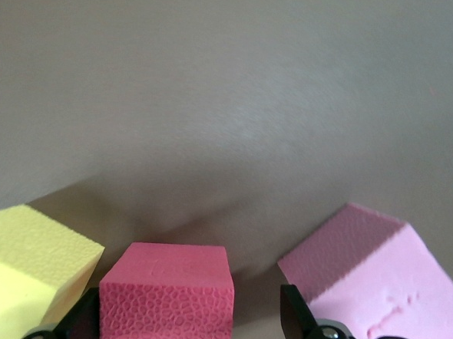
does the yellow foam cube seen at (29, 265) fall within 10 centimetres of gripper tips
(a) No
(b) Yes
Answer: b
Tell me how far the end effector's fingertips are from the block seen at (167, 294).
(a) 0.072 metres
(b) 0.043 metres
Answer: b
